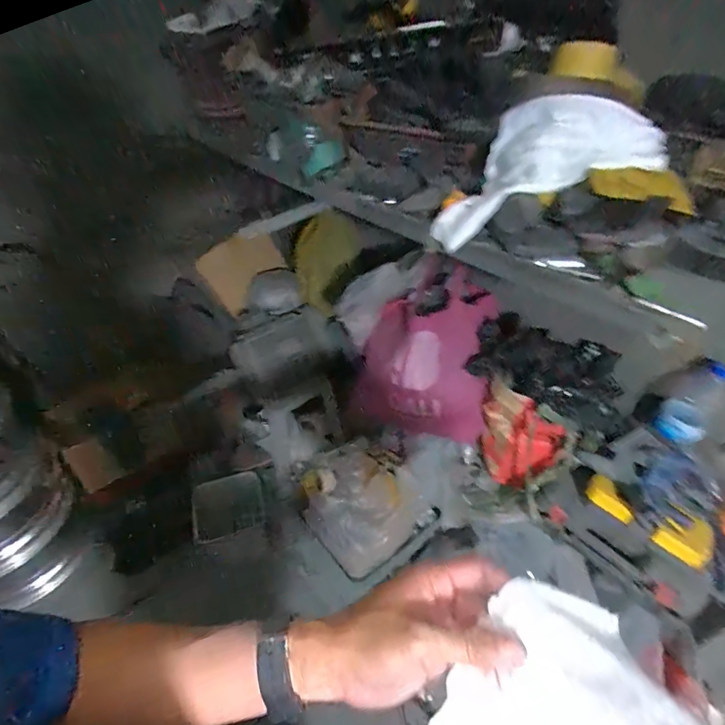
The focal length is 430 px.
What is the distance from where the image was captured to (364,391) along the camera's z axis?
1262 millimetres

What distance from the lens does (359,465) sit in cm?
127.3

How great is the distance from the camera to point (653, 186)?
0.48 metres

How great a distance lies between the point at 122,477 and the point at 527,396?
1183mm

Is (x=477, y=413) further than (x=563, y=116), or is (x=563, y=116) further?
(x=477, y=413)

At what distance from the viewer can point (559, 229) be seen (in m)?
0.53

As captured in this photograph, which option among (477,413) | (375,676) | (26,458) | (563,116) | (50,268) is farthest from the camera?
(26,458)

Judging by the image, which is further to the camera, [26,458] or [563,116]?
[26,458]

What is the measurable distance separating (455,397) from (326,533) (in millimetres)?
568

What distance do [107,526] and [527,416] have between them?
3.997 ft

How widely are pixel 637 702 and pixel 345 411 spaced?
1.07 meters

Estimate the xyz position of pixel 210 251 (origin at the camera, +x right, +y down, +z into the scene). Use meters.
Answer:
(-0.474, -0.347, 1.350)

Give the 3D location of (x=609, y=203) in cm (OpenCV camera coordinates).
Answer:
(28.2, -18.2, 49.5)

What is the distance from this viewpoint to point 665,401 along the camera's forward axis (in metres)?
0.81

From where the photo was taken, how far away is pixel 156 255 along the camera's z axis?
1230 mm

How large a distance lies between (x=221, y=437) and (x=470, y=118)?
107.4 centimetres

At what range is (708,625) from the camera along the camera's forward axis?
0.87m

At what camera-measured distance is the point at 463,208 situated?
581mm

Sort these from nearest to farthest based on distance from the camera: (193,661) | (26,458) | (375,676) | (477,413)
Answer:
1. (375,676)
2. (193,661)
3. (477,413)
4. (26,458)

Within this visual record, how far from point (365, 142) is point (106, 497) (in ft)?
4.01

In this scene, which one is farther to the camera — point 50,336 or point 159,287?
point 159,287

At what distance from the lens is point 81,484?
1.27m

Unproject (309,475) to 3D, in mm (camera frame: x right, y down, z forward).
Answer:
(-159, 342, 1308)
